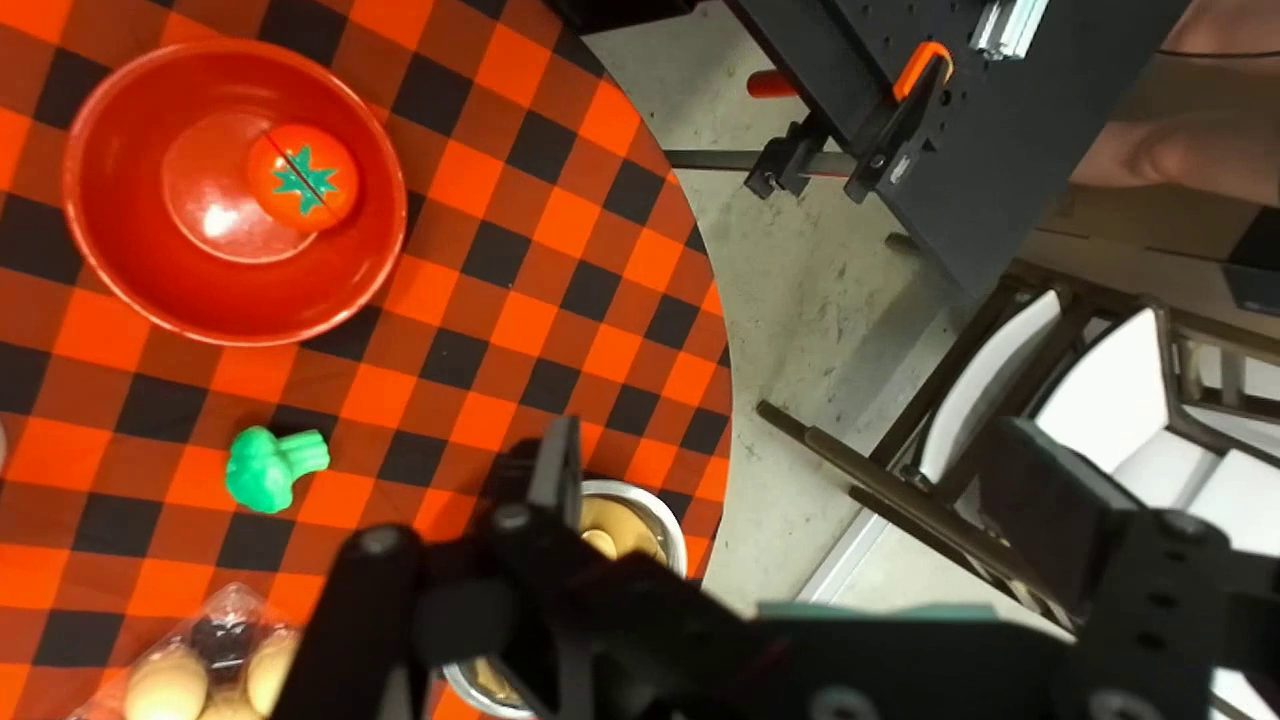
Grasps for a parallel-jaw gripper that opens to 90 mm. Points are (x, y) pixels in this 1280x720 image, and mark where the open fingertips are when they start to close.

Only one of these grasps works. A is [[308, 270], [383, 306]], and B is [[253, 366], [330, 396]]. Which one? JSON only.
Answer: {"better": "A", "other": "misses"}

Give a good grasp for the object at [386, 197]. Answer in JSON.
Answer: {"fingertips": [[39, 110], [186, 153]]}

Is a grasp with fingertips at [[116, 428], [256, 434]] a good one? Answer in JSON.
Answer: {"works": false, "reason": "finger_hits_object"}

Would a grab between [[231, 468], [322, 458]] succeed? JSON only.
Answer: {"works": false, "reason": "too_narrow"}

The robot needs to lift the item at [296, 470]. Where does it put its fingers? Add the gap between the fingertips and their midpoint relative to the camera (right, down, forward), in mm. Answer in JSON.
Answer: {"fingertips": [[205, 471], [344, 455]], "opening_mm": 80, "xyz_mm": [-234, 65, 472]}

